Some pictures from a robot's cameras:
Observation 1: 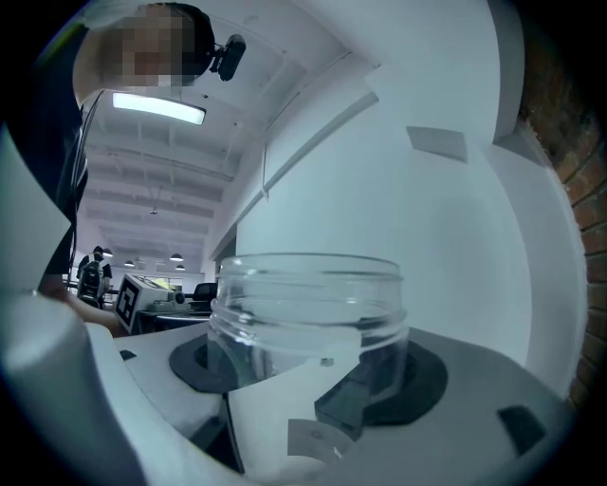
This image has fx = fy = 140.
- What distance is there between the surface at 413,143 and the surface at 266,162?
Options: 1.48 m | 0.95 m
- 1.48 m
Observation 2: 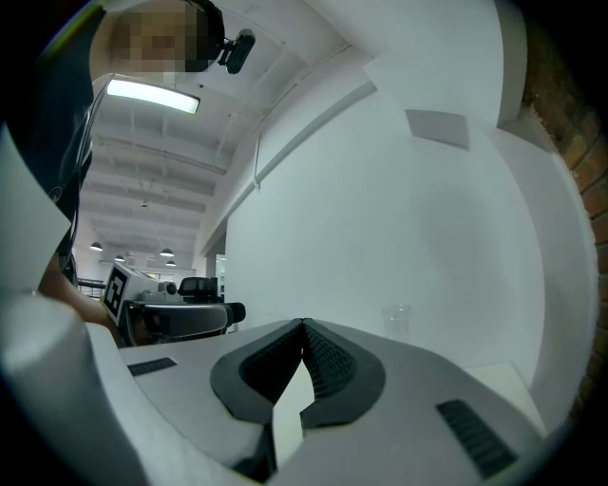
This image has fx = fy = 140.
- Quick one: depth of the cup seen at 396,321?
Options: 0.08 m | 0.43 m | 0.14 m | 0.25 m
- 0.43 m
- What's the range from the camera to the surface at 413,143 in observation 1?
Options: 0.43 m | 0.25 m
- 0.43 m
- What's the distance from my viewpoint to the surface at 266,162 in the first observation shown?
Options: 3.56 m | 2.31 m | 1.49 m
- 1.49 m
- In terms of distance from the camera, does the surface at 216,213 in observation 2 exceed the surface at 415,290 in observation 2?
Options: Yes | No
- Yes
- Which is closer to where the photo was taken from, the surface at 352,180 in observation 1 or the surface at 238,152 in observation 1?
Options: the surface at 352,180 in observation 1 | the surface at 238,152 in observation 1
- the surface at 352,180 in observation 1
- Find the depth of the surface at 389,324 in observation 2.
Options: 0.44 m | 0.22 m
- 0.44 m
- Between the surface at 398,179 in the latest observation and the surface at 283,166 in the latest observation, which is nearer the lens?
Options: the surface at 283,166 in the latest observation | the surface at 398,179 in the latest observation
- the surface at 398,179 in the latest observation
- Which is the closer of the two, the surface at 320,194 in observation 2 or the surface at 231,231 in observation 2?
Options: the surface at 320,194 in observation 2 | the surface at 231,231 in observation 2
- the surface at 320,194 in observation 2
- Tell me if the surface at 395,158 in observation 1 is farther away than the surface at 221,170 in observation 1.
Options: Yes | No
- No
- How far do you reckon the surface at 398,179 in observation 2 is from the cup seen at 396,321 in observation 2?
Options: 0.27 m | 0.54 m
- 0.54 m
